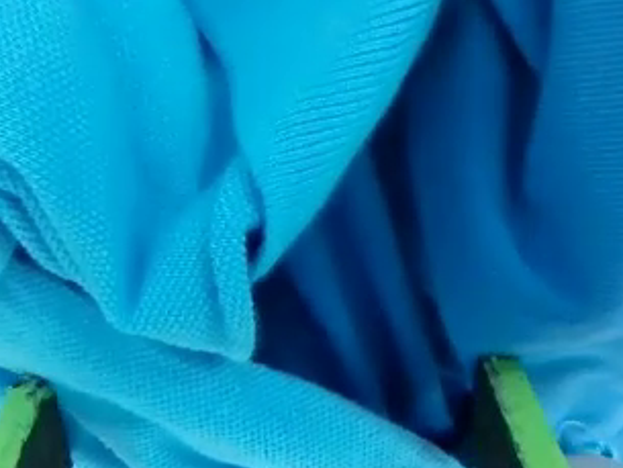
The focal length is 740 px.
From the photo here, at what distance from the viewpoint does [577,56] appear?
0.344ft

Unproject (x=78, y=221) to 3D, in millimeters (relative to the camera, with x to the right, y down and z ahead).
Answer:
(-30, -2, 93)

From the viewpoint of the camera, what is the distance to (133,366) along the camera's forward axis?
0.114 meters

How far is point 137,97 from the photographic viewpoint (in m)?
0.103

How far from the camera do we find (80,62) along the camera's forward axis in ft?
0.306

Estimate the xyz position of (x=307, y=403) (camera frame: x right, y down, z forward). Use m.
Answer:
(-0.001, 0.028, 0.120)

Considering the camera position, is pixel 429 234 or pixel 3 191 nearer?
pixel 3 191

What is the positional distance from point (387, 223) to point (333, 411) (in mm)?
34

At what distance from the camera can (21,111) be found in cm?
8.8

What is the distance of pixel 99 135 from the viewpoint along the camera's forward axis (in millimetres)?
95

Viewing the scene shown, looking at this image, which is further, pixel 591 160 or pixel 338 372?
pixel 338 372

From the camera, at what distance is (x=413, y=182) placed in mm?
127

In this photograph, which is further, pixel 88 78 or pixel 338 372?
pixel 338 372

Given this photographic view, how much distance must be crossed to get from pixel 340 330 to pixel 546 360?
1.51 inches

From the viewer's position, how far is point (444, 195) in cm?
12.2

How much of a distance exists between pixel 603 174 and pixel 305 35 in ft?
0.163

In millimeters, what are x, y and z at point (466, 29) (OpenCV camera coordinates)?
(25, -33, 114)

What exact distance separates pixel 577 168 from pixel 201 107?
2.31 inches

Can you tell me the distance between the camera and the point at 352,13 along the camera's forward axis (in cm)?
10.0

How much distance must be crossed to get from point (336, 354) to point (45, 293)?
5.6cm

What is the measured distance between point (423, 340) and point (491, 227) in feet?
0.094
